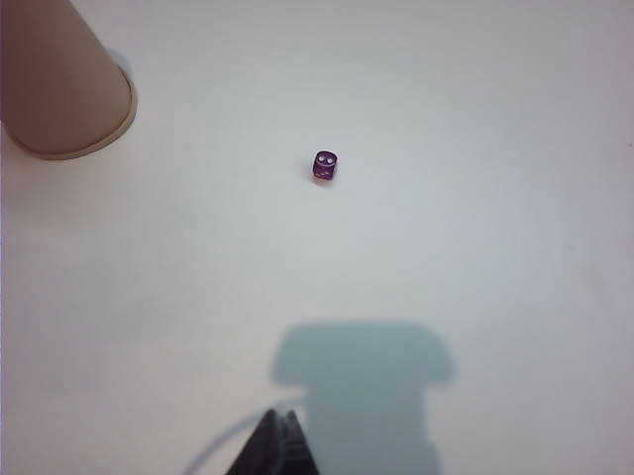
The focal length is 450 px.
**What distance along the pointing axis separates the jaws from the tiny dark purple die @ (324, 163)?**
17.3 cm

